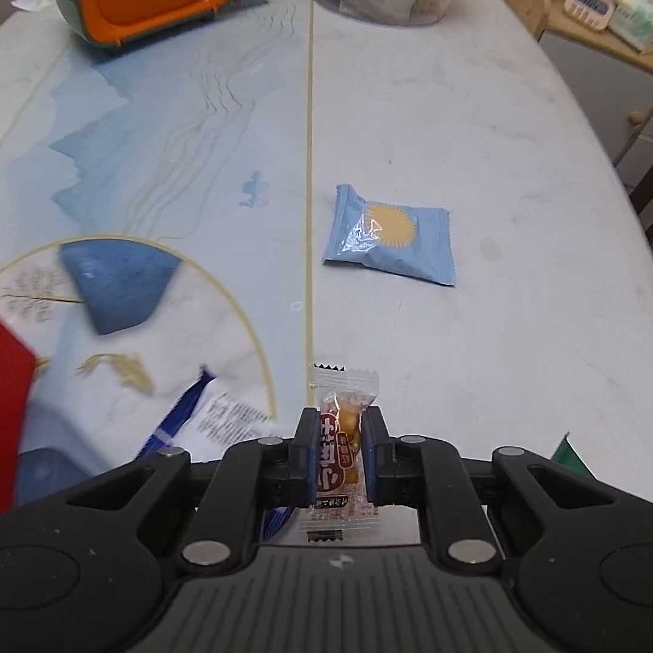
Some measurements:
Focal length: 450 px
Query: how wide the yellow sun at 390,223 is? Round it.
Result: Approximately 4 centimetres
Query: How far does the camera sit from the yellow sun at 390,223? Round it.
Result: Approximately 29 centimetres
